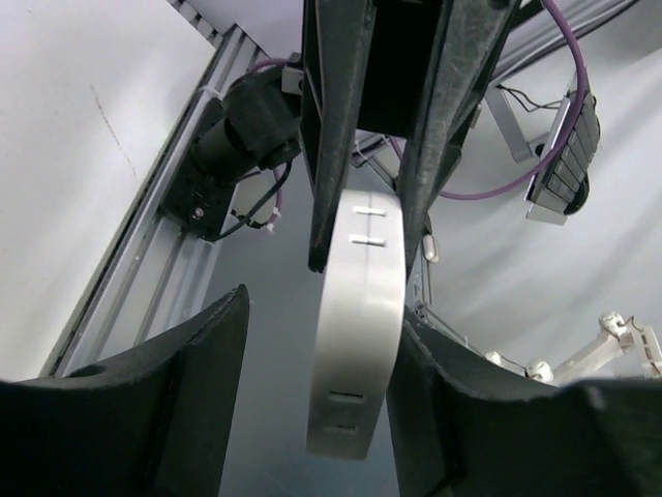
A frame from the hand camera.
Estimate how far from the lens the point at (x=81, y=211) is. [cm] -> Estimated at 34.7 centimeters.
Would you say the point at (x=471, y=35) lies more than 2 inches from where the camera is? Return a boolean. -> True
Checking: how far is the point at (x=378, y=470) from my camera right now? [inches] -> The camera is 20.2 inches from the point at (x=378, y=470).
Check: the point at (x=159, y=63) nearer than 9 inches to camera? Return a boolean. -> False
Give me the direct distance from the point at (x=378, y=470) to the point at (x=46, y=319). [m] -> They're about 0.417 meters apart.
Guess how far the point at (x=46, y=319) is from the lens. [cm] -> It's about 29.9 centimeters away.
